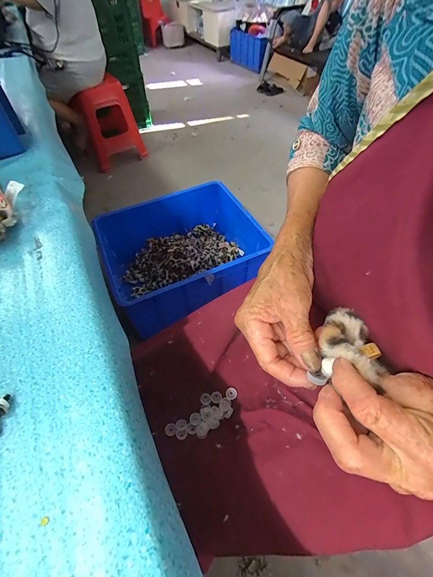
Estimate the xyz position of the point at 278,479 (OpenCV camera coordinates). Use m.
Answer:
(0.072, 0.223, 0.310)

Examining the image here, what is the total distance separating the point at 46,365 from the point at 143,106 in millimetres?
2268

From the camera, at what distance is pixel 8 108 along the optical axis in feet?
1.331

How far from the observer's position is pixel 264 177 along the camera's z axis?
5.845ft

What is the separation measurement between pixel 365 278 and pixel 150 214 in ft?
3.514

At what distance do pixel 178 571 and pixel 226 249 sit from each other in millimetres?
1177

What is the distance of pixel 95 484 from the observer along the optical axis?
0.604ft

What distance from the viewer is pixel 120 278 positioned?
1.219 meters

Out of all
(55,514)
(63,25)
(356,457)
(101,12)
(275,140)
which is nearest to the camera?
(356,457)

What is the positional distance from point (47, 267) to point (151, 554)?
279 mm

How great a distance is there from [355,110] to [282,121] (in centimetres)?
218.5

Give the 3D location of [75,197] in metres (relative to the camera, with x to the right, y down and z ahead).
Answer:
(-0.221, -0.142, 0.416)

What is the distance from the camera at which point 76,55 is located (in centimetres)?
122.0

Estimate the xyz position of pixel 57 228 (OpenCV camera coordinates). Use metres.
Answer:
(-0.204, -0.077, 0.342)

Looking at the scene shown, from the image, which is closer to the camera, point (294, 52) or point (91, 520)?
point (91, 520)

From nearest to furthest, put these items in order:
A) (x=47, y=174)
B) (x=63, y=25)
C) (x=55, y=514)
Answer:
(x=55, y=514)
(x=47, y=174)
(x=63, y=25)

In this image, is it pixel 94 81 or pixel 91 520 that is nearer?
pixel 91 520

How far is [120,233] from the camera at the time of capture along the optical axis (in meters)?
1.112

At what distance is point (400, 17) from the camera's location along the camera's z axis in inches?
6.29

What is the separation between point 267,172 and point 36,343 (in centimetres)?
186.6

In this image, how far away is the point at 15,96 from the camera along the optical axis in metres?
0.568

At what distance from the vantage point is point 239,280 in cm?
96.7

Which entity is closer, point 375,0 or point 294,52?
point 375,0
